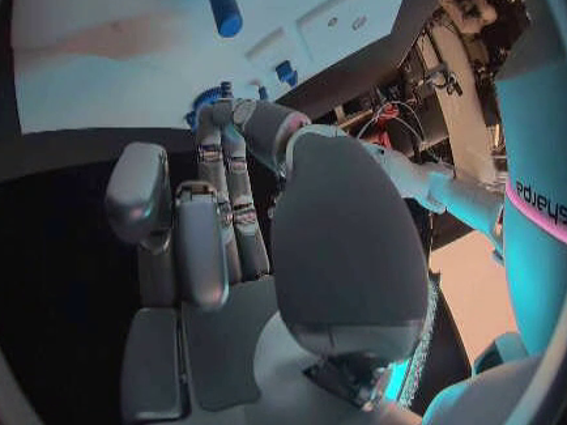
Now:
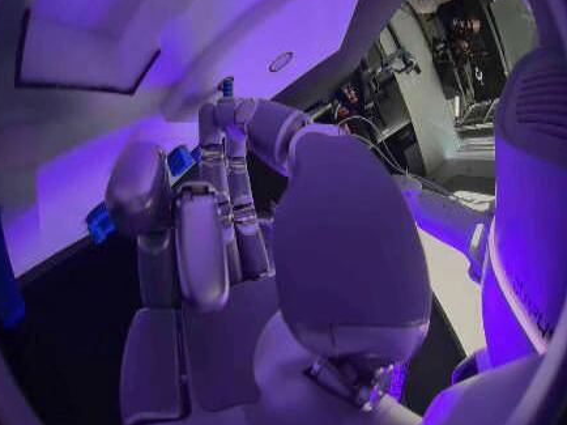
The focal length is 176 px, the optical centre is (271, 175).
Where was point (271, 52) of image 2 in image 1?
[355, 14]
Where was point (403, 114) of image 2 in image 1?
[442, 129]
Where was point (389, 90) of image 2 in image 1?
[430, 104]
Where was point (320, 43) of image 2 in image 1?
[379, 22]
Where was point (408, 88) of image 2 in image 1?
[448, 107]
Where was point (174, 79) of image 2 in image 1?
[315, 5]
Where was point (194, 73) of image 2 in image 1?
[324, 7]
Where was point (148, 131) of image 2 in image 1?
[285, 33]
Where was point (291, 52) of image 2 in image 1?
[364, 21]
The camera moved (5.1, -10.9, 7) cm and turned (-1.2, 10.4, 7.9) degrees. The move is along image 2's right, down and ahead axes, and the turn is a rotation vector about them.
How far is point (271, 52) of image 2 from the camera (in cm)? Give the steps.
Same point in image 1: (355, 14)
Lens distortion: too large to triangulate
Estimated depth: about 11.6 cm
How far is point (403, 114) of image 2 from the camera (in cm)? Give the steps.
Same point in image 1: (442, 129)
Lens distortion: too large to triangulate
Estimated depth: about 123.3 cm
